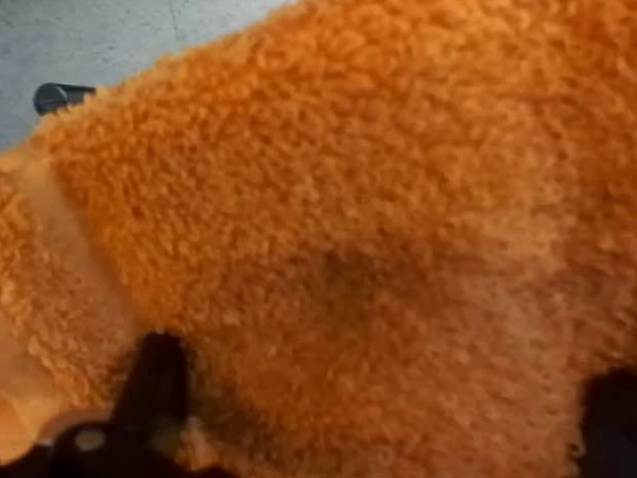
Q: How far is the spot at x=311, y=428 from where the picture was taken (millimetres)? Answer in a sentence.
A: The distance from the camera to the spot at x=311, y=428 is 135 mm.
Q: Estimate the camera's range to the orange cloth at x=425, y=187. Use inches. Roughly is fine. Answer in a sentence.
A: Along the camera's viewing axis, the orange cloth at x=425, y=187 is 5 in out.
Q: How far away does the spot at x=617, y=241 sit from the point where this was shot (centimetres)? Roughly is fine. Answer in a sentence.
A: Along the camera's viewing axis, the spot at x=617, y=241 is 12 cm out.
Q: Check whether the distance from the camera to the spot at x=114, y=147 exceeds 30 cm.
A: No.
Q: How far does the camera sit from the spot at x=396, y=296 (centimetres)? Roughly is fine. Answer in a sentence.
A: The z-distance from the camera to the spot at x=396, y=296 is 13 cm.
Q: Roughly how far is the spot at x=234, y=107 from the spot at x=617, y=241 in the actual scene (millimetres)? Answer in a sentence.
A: The actual distance between the spot at x=234, y=107 and the spot at x=617, y=241 is close to 65 mm.
